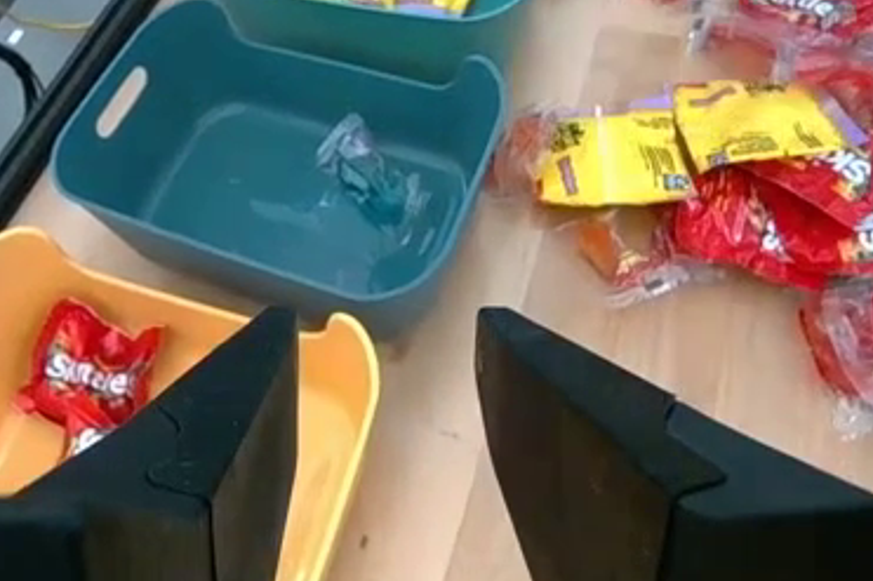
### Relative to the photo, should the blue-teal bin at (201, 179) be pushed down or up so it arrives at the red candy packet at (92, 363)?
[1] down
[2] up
[1] down

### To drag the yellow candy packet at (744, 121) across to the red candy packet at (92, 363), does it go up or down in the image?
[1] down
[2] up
[1] down

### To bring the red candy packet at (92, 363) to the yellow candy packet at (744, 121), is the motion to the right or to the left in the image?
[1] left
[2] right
[2] right

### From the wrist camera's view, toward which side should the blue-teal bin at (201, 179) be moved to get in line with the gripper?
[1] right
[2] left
[1] right

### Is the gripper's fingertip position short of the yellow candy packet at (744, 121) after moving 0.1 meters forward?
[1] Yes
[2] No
[1] Yes

